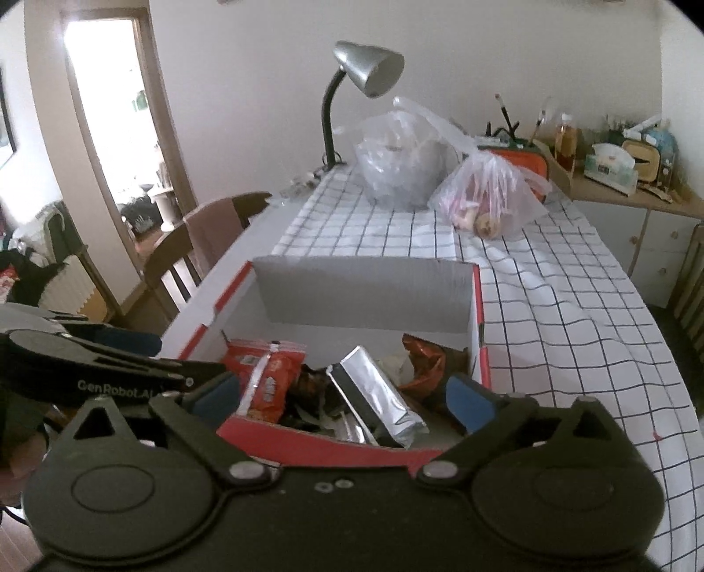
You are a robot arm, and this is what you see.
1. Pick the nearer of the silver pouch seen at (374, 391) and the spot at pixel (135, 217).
silver pouch seen at (374, 391)
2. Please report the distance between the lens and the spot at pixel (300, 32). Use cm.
77.3
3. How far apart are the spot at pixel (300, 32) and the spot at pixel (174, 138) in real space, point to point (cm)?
202.6
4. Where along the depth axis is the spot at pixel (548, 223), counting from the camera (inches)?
23.4
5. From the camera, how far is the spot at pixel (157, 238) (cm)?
288.7
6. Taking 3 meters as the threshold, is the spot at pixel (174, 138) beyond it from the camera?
nope
